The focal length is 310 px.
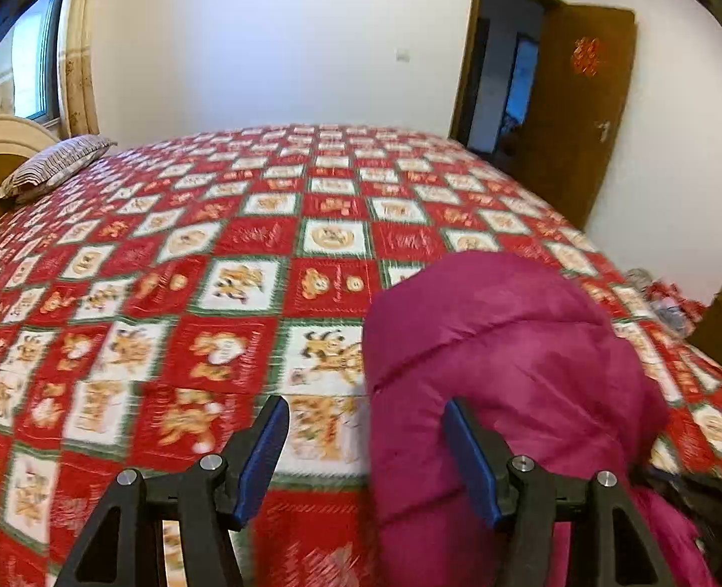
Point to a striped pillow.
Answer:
(54, 169)

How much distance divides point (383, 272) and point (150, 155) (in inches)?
35.26

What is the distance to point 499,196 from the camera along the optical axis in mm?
569

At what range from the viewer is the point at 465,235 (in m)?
0.414

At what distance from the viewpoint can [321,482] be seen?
16.2 centimetres

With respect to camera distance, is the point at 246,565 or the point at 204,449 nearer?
the point at 246,565

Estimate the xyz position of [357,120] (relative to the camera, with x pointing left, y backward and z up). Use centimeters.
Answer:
(2.2, -165.5, 104.6)

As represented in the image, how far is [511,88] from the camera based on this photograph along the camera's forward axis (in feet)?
8.529

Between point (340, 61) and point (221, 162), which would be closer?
point (221, 162)

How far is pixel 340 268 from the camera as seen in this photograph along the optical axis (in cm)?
32.6

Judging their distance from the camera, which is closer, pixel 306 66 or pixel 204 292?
pixel 204 292

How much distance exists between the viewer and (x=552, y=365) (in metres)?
0.101

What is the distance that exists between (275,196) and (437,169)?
0.381m

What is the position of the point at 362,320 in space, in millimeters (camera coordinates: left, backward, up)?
(-1, -273, -24)

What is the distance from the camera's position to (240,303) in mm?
275

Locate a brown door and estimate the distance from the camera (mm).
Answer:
(578, 116), 1390 mm

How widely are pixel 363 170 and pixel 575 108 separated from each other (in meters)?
1.887

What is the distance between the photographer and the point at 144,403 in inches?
7.21

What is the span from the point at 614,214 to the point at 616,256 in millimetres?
260
